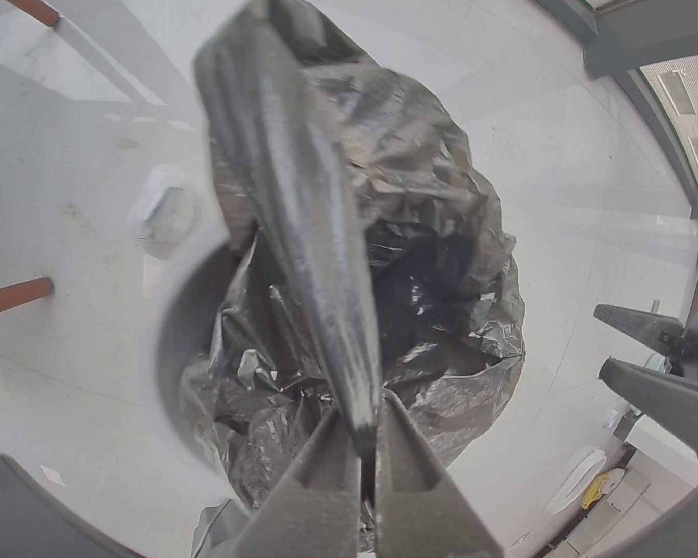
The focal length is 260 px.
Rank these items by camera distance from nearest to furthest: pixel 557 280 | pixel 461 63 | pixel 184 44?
pixel 184 44, pixel 461 63, pixel 557 280

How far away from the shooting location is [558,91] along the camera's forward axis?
37.5cm

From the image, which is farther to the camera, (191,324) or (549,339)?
(549,339)

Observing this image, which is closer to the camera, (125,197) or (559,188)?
(125,197)

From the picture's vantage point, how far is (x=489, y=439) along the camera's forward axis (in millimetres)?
587

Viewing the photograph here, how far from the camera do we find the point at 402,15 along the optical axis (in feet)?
0.923

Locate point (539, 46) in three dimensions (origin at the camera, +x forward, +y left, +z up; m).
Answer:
(0.338, -0.392, 0.472)

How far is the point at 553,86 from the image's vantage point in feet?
1.212

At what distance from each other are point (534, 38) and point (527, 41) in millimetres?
31

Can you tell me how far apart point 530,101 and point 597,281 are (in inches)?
20.20

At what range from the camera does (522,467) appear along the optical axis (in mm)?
720

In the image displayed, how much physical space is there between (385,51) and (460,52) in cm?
13.8

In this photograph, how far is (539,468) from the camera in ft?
2.560

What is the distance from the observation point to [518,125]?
14.72 inches

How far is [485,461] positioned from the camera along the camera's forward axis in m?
0.621

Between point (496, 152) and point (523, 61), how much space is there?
0.217m

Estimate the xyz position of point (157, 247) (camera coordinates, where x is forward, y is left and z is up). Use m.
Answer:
(0.305, 0.253, 0.036)

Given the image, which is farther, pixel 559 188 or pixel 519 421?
pixel 519 421

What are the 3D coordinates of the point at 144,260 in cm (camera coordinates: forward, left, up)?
(30.4, 27.5, 1.9)

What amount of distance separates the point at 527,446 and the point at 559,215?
726 mm

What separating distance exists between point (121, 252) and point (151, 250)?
0.047 m

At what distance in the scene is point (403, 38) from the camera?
0.294 m

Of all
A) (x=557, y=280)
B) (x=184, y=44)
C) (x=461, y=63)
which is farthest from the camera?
(x=557, y=280)
